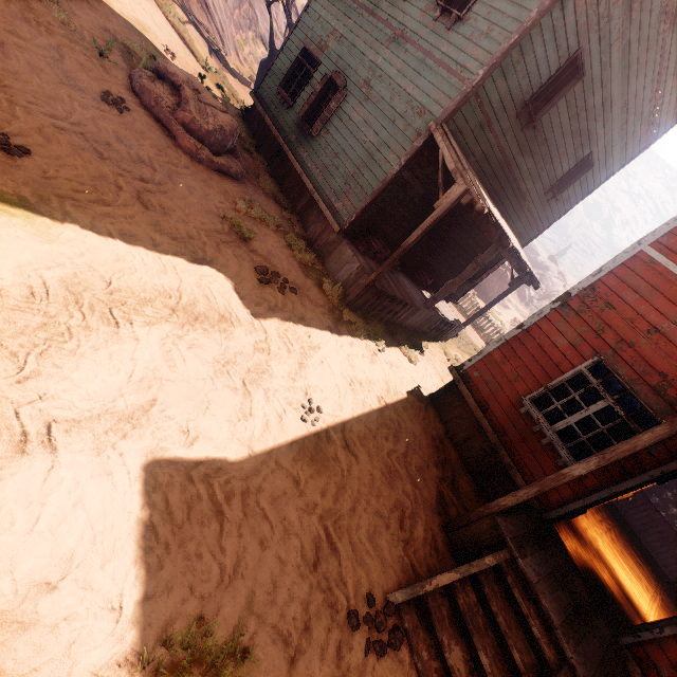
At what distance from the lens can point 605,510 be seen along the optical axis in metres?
9.24

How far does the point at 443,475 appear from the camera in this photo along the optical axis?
6293 mm

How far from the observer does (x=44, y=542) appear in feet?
7.15

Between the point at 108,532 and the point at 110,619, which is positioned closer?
the point at 110,619

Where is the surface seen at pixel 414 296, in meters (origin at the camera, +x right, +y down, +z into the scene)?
(2.19, -1.21, 9.79)

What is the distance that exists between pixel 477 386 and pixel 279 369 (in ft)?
15.1

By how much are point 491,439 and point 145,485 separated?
6.17 metres

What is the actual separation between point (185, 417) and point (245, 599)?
1.68 meters

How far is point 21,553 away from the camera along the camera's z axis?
208 centimetres

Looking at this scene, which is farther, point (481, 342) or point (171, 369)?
point (481, 342)

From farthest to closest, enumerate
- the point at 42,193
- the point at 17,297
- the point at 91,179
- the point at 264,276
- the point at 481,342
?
1. the point at 481,342
2. the point at 264,276
3. the point at 91,179
4. the point at 42,193
5. the point at 17,297

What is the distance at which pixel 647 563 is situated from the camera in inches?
353

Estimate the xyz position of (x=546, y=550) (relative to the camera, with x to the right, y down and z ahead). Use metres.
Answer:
(3.12, 3.18, 5.07)

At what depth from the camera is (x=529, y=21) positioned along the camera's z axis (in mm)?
6402

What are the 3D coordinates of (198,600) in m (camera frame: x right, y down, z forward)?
(-1.05, 1.95, 2.53)

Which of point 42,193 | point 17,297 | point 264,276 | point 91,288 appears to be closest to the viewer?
point 17,297

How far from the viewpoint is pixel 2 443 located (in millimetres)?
2350

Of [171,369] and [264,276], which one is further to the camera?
[264,276]

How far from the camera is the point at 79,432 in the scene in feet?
8.85

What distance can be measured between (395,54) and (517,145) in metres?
3.88

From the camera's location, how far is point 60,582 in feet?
6.90

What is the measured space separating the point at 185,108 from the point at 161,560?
8972 millimetres

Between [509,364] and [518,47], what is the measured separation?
6324 millimetres
